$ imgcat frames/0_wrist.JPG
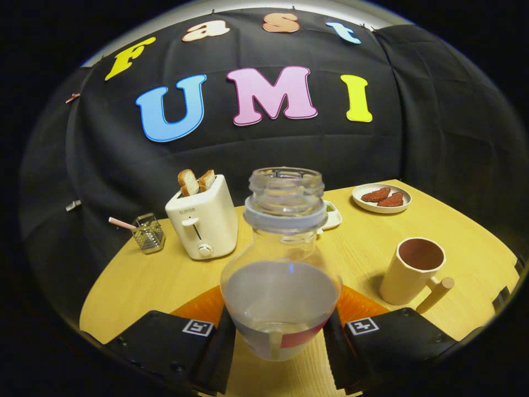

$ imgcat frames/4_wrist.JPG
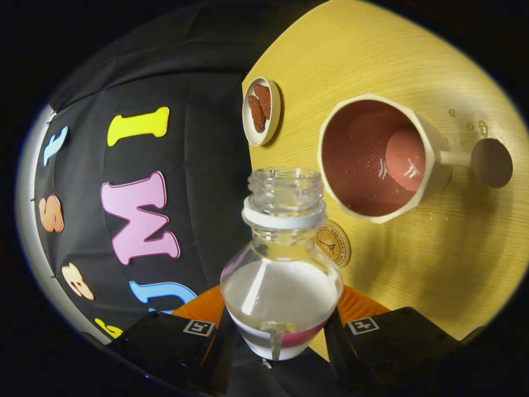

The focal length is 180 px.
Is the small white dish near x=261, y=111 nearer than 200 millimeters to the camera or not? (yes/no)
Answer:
No.
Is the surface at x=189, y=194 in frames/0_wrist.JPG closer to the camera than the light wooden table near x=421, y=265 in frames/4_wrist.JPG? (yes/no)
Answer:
No.
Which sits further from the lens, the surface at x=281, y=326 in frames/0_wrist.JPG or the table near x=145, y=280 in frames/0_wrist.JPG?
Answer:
The table near x=145, y=280 in frames/0_wrist.JPG.
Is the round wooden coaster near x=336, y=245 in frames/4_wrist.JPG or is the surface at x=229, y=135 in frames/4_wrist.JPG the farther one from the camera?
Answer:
The surface at x=229, y=135 in frames/4_wrist.JPG.
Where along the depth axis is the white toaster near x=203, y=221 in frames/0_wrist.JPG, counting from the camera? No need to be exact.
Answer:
About 338 millimeters.
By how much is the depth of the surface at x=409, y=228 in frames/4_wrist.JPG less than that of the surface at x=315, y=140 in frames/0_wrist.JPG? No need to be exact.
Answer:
552 millimeters.
